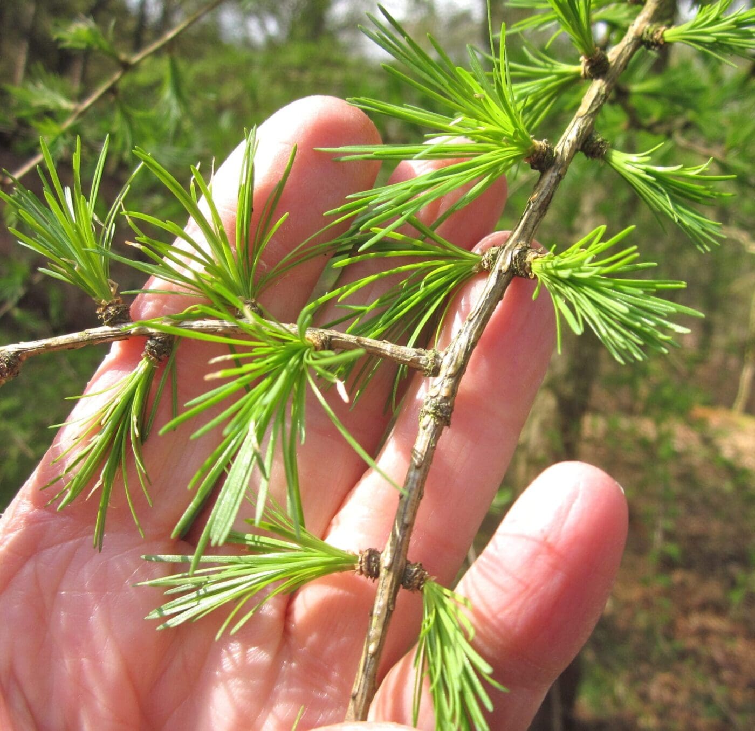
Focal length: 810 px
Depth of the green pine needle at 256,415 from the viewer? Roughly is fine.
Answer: It's roughly 4 inches from the lens.
